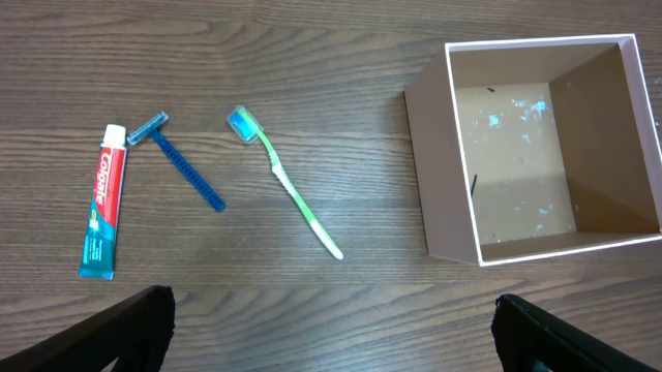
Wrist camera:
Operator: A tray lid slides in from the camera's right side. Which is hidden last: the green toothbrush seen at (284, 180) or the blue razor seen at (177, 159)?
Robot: The blue razor
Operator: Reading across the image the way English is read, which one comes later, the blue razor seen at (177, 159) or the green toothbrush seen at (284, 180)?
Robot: The green toothbrush
